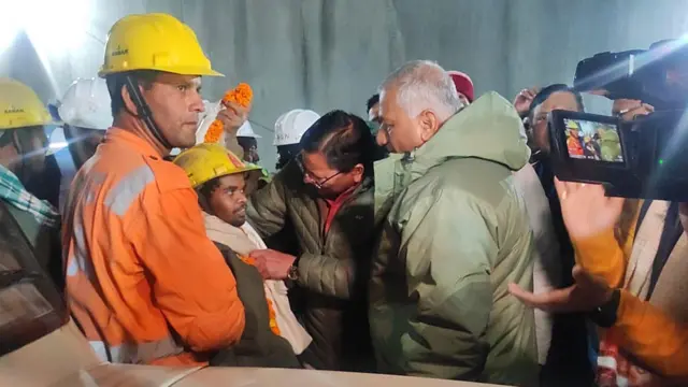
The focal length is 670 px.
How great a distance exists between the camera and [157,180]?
5.55 ft

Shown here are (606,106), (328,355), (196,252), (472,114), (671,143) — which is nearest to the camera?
(671,143)

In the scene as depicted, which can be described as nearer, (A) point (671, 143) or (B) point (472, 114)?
(A) point (671, 143)

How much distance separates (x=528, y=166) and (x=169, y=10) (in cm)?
496

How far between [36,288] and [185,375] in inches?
14.2

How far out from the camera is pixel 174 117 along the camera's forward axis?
1.92 m

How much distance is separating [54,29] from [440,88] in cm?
530

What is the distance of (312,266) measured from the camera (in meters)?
2.69

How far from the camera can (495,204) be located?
1.94m

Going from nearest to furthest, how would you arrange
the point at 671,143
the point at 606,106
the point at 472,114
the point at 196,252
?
the point at 671,143
the point at 196,252
the point at 472,114
the point at 606,106

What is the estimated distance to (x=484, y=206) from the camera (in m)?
1.91

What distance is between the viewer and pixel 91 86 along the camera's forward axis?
336 cm

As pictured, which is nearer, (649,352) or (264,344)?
(649,352)

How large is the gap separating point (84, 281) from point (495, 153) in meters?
1.23

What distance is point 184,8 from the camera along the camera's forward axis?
265 inches

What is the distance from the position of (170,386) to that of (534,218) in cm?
191

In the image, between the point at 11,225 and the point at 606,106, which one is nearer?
the point at 11,225

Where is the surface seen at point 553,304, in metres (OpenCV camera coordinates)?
(0.76, 0.41, 2.44)

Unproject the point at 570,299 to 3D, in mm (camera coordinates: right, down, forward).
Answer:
(810, 379, 2402)

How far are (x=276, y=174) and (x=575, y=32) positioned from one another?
4039 mm

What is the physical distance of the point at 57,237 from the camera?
86.0 inches

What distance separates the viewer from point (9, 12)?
6113 millimetres

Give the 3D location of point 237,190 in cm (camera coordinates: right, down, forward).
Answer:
(-43, -1, 271)
